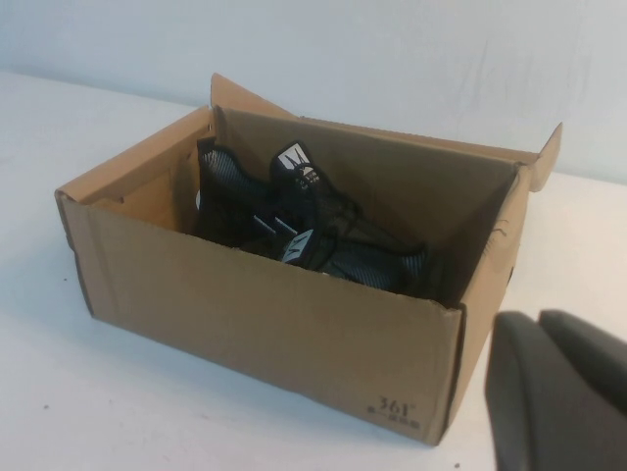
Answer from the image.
Prompt: Is pixel [205, 217] less than 1000mm away from where the picture was taken?
Response: yep

Prompt: Estimate the distance from the camera to pixel [50, 264]. Tell me briefly.
Response: Pixel [50, 264] sits about 602mm away.

Prompt: Give me the direct distance from pixel [50, 264] to pixel [205, 217]. Tell me briefly.
Response: About 167mm, straight-line.

Prompt: distance from camera to pixel [502, 20]? Tell me briefly.
Response: It's about 680mm away.

Prompt: Work out how far pixel [509, 27] is from the camera's viewpoint. Tell me briefly.
Response: 680mm.

Prompt: distance from camera to pixel [524, 205]? Tell me briefly.
Response: Maybe 486mm.

Prompt: Distance, pixel [618, 146] to pixel [502, 20]? Tell me briefly.
Response: About 202mm.

Prompt: Is pixel [618, 146] in excess of 1200mm from the lens?
Response: nope

